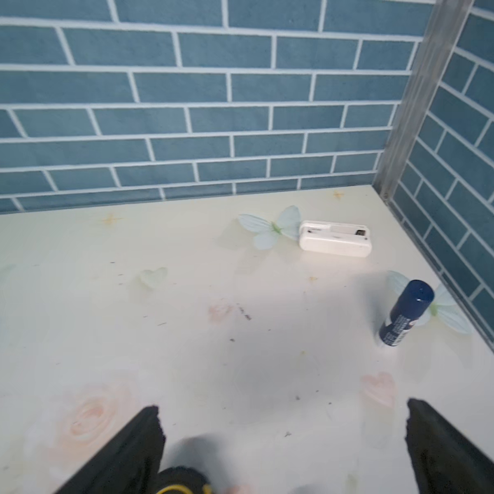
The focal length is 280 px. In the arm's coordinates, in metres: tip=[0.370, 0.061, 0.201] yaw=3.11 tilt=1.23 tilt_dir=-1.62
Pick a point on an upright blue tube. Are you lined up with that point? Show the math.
Upright blue tube: at (406, 315)
Where the gripper would land if lowered straight down: (267, 492)
Gap right in the image ≈ 0.132 m
Gap up in the image ≈ 0.125 m
Image right, in the arm's axes = (cos(yaw), sin(yaw)) = (cos(3.11), sin(3.11)) = (-1.000, 0.032)
Image up, in the arm's axes = (-sin(yaw), cos(yaw)) = (-0.032, -1.000)
Move = gap right · image right + gap up · image up = 0.132 · (-1.000, 0.032) + 0.125 · (-0.032, -1.000) = (-0.136, -0.121) m
Goal = tip + move = (0.370, 0.061) + (-0.136, -0.121) = (0.234, -0.060) m
Distance to move = √((-0.136)² + (-0.121)²) = 0.182 m
Lined up (within 0.02 m)? 0.182 ≥ 0.02, so no
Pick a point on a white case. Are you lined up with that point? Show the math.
White case: at (335, 240)
Where the gripper would land if lowered straight down: (267, 492)
Gap right in the image ≈ 0.090 m
Gap up in the image ≈ 0.267 m
Image right, in the arm's axes = (cos(yaw), sin(yaw)) = (cos(3.11), sin(3.11)) = (-1.000, 0.032)
Image up, in the arm's axes = (-sin(yaw), cos(yaw)) = (-0.032, -1.000)
Move = gap right · image right + gap up · image up = 0.090 · (-1.000, 0.032) + 0.267 · (-0.032, -1.000) = (-0.099, -0.264) m
Goal = tip + move = (0.370, 0.061) + (-0.099, -0.264) = (0.271, -0.203) m
Distance to move = √((-0.099)² + (-0.264)²) = 0.282 m
Lined up (within 0.02 m)? 0.282 ≥ 0.02, so no
